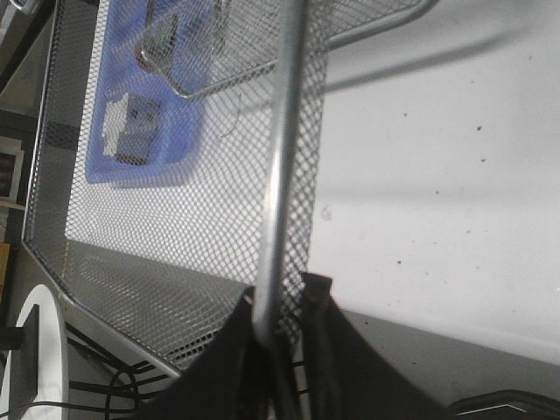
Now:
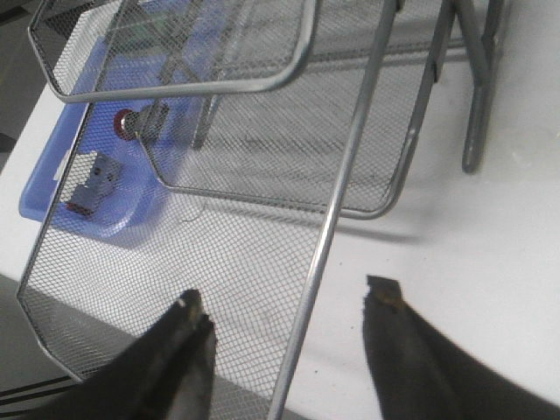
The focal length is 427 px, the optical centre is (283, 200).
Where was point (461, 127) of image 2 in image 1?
out of view
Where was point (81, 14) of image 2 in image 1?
out of view
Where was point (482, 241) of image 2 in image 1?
out of view
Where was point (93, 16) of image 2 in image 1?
out of view
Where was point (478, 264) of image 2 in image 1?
out of view
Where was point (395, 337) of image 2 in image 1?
on the gripper
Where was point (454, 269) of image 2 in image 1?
out of view
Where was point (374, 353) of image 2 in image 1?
on the gripper
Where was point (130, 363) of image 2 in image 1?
on the gripper
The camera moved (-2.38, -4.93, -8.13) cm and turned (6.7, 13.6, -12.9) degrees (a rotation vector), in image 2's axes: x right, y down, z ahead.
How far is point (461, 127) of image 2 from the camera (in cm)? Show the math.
In image 1: out of view, so can't triangulate
Depth ≈ 28.5 cm
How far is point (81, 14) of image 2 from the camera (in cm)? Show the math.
In image 1: out of view, so can't triangulate
Depth ≈ 31.4 cm
